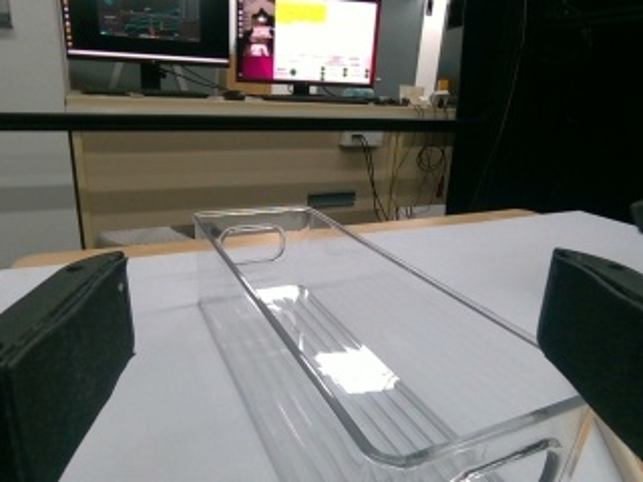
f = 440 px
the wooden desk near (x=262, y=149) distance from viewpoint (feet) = 5
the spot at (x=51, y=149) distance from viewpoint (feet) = 4
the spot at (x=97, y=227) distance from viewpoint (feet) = 5
